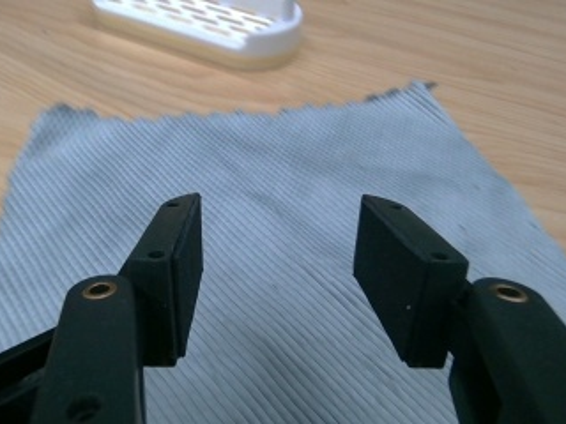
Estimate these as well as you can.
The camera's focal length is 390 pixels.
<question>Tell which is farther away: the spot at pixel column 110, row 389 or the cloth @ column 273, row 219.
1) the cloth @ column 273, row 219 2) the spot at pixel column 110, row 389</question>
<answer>1</answer>
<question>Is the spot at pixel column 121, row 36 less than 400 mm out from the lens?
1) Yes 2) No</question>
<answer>1</answer>
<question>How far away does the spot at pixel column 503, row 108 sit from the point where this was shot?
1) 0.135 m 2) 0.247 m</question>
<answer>2</answer>
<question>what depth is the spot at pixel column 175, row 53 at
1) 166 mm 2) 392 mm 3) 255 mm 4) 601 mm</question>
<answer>3</answer>
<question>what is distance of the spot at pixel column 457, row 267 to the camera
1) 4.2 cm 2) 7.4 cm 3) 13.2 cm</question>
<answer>2</answer>
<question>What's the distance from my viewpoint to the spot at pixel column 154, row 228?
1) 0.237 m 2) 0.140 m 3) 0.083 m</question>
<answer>3</answer>
